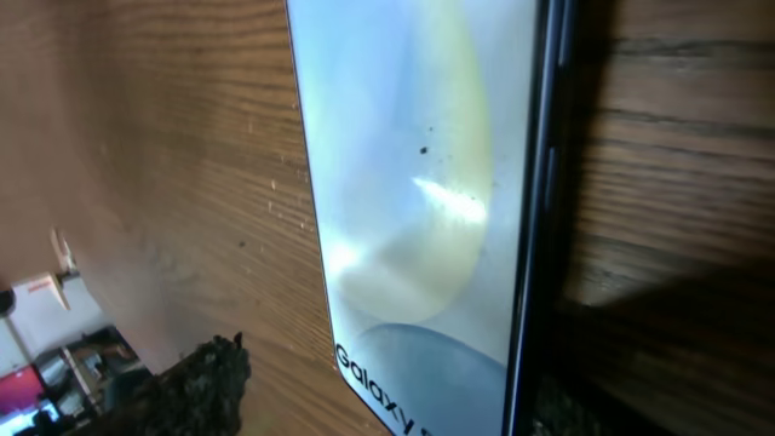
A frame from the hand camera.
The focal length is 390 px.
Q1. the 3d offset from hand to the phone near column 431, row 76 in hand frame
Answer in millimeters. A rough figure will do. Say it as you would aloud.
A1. Right by nine millimetres, up by sixty-four millimetres, forward by six millimetres.

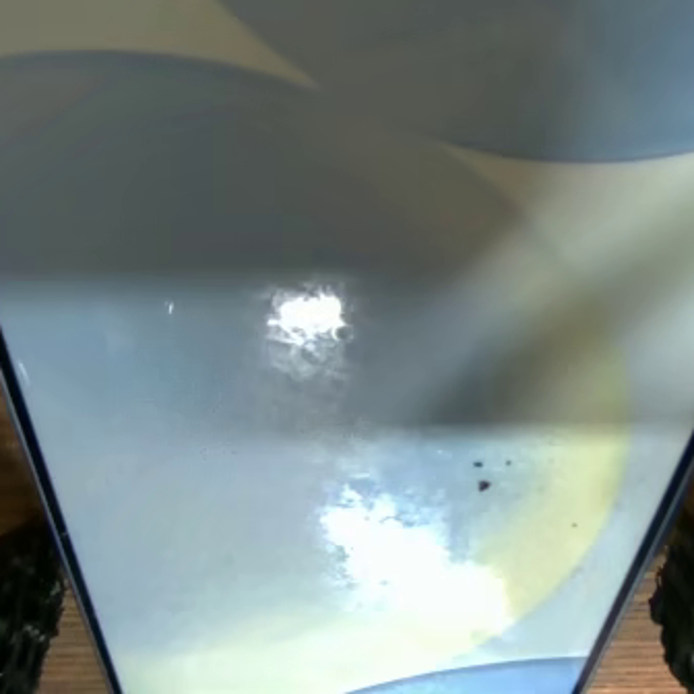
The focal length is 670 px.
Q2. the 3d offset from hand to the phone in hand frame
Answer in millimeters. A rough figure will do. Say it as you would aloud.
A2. Right by two millimetres, up by fifty-five millimetres, back by seven millimetres.

